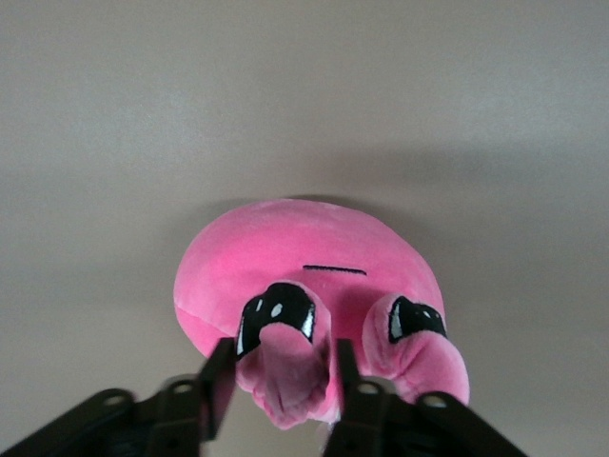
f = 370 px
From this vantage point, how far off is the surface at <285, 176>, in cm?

Its depth is about 31.1 cm.

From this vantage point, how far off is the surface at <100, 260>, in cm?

Its depth is about 32.3 cm.

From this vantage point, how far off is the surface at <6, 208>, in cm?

Its depth is about 31.0 cm.

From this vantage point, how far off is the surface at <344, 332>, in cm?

Its depth is about 18.0 cm.

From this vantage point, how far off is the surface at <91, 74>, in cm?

Its depth is about 28.8 cm.

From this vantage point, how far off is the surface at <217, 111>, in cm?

Its depth is about 29.7 cm.

